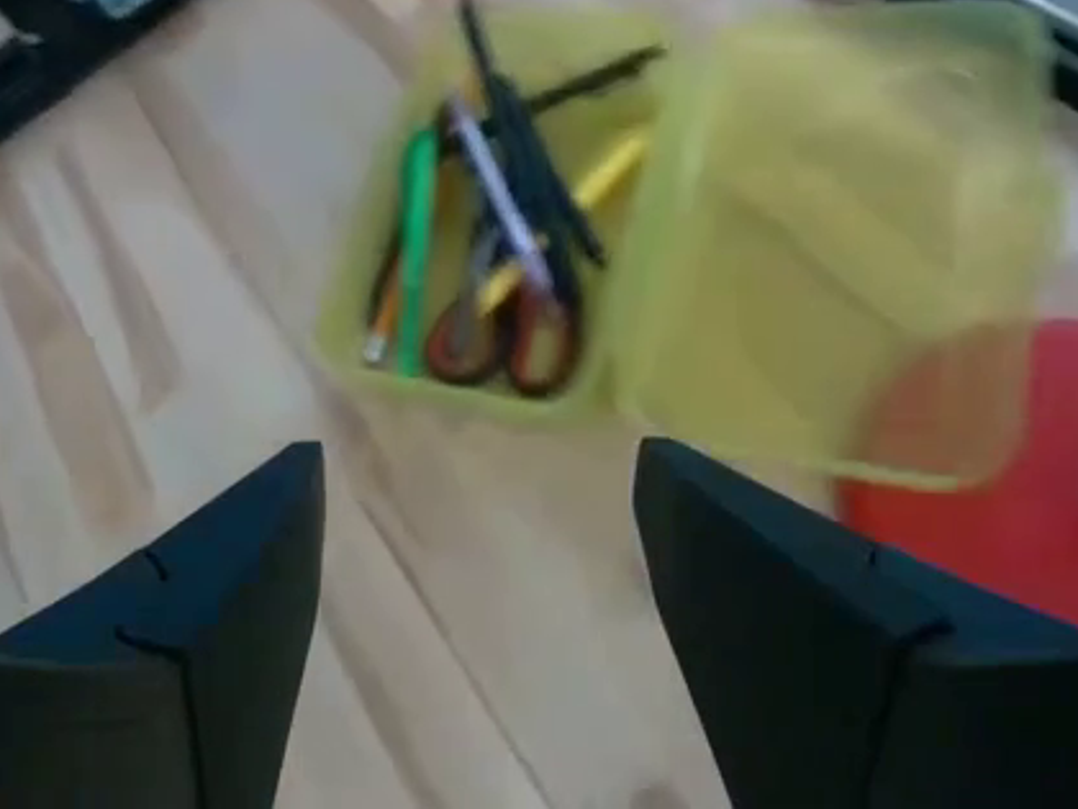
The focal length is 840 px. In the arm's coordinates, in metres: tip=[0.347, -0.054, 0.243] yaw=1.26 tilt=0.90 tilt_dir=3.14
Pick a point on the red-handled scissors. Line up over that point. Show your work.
Red-handled scissors: at (519, 342)
Spot straight below the gripper: (689, 685)
Gap right in the picture ≈ -0.055 m
Gap up in the picture ≈ 0.150 m
Picture right, in the arm's axes = (cos(yaw), sin(yaw)) = (cos(1.26), sin(1.26)) = (0.306, 0.952)
Picture up, in the arm's axes = (-sin(yaw), cos(yaw)) = (-0.952, 0.306)
Move = gap right × picture right + gap up × picture up = -0.055 × (0.306, 0.952) + 0.150 × (-0.952, 0.306) = (-0.160, -0.006) m
Goal = tip + move = (0.347, -0.054) + (-0.160, -0.006) = (0.187, -0.060) m
Distance to move = √((-0.160)² + (-0.006)²) = 0.160 m
Lined up already (within 0.02 m)? 0.160 ≥ 0.02, so no
